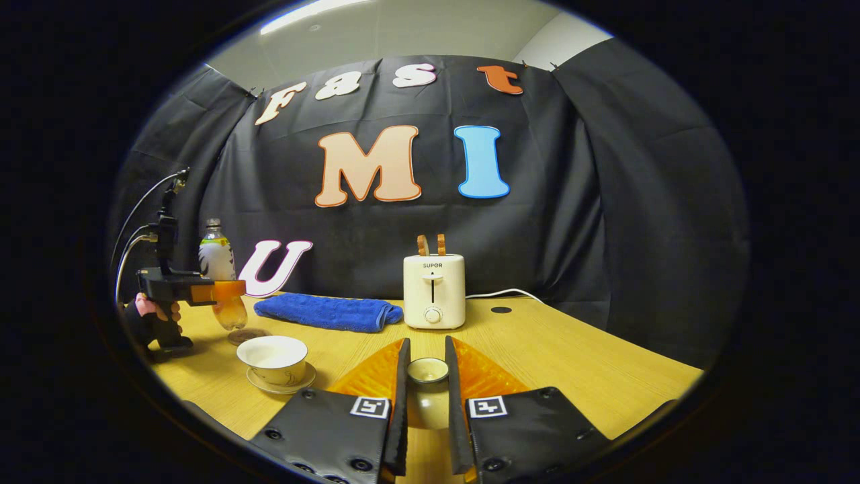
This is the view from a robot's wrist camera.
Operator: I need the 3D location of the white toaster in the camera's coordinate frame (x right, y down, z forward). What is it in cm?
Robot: (0.7, 6.0, 43.0)
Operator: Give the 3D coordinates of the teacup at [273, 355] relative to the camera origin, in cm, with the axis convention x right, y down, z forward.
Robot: (-22.6, 17.5, 20.8)
